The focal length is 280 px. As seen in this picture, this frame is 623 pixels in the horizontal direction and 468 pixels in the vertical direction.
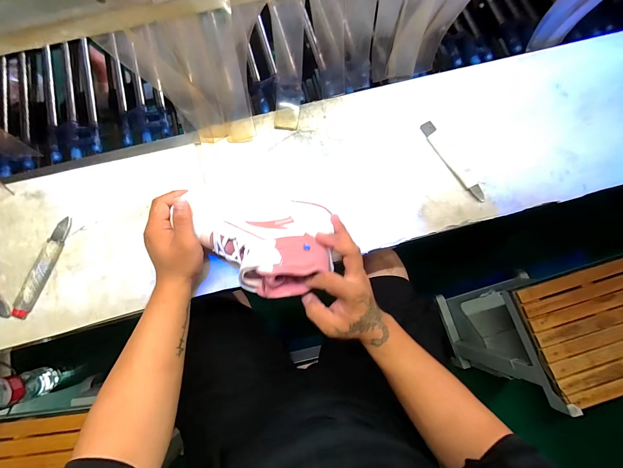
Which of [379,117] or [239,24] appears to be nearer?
[239,24]

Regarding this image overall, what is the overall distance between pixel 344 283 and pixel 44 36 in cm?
45.4

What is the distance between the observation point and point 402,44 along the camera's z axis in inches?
19.06

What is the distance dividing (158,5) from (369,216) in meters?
0.39

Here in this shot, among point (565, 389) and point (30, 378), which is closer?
point (565, 389)

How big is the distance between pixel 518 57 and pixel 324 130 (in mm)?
424

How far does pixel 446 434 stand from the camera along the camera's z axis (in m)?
0.35

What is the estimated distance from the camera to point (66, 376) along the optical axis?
110.2cm

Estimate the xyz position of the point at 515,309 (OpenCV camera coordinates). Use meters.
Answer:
(0.502, 0.185, 0.701)

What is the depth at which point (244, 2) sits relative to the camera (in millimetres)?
344

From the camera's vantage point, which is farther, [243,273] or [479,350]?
[479,350]

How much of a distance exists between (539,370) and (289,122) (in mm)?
800

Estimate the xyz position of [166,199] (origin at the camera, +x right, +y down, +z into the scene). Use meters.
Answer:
(-0.206, -0.048, 0.392)

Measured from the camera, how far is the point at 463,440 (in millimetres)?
341

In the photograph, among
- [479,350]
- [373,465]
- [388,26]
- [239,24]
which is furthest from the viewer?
[479,350]

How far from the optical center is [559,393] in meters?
0.64

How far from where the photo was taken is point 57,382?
3.511 ft

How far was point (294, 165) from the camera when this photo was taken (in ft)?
1.62

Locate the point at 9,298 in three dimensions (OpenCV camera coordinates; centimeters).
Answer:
(-47.8, 10.1, 43.2)

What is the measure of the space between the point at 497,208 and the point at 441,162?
118mm

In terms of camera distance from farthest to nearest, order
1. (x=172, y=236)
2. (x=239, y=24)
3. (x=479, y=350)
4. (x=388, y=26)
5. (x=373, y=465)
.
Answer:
(x=479, y=350), (x=388, y=26), (x=239, y=24), (x=172, y=236), (x=373, y=465)

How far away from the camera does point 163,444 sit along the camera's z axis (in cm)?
32.8

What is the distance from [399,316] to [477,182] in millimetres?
267
